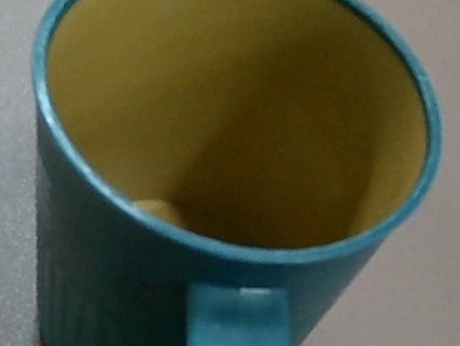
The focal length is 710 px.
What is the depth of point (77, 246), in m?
0.13
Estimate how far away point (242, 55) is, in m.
0.18
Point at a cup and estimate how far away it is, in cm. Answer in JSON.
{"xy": [240, 128], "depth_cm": 20.0}
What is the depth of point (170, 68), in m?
0.18
